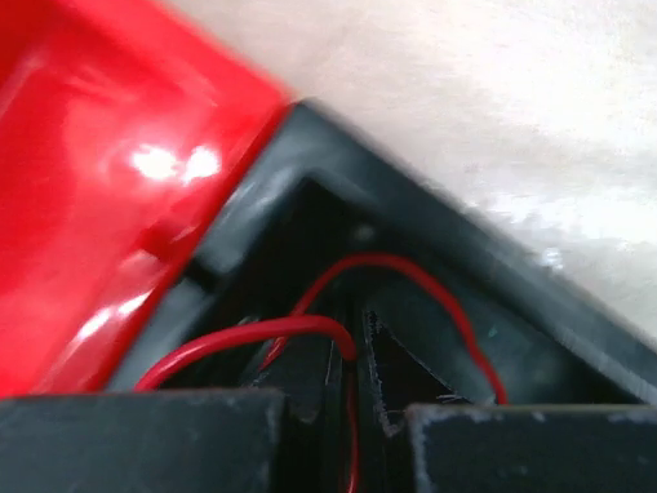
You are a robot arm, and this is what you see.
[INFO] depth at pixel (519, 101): 15.4 centimetres.
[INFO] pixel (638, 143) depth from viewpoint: 14.9 centimetres.
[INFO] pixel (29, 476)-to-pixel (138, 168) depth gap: 13.9 centimetres.
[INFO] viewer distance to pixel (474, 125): 15.6 centimetres.
